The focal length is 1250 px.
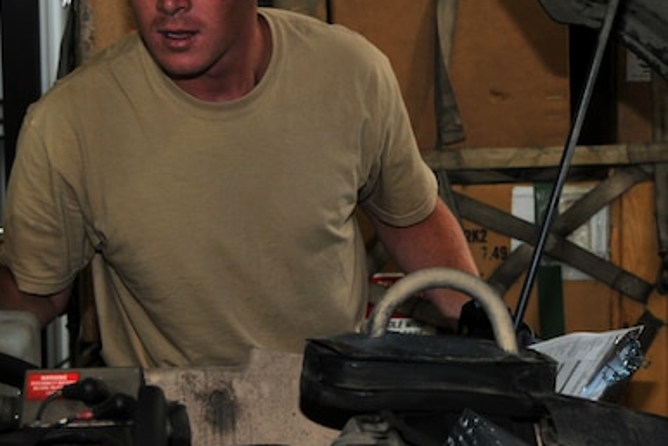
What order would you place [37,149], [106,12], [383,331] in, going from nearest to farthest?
[383,331], [37,149], [106,12]

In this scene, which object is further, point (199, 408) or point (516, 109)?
point (516, 109)

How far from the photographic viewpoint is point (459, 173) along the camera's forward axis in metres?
4.41

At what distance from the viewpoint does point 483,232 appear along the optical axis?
174 inches

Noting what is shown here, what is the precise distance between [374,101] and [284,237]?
383 mm

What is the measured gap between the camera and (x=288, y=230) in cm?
260

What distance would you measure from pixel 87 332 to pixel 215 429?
2.56 metres

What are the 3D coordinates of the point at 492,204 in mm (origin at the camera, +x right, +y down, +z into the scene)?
(548, -63, 4386)

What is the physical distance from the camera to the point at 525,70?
4.44 metres

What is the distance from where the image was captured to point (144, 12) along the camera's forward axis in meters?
2.41

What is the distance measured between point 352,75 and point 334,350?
127 cm

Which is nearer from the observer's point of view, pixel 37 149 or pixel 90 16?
pixel 37 149

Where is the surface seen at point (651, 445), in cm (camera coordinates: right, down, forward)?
(38, 27, 154)

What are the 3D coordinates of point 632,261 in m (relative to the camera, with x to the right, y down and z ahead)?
(1.04, 0.14, 4.43)

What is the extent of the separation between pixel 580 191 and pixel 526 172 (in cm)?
20

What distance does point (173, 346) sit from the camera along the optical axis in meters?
2.67

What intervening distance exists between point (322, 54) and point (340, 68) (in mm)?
49

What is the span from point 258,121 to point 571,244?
208cm

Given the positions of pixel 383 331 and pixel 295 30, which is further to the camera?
pixel 295 30

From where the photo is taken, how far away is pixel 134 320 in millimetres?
2712

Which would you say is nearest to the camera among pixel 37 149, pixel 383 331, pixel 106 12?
pixel 383 331

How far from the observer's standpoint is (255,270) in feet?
8.51

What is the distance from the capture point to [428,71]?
171 inches
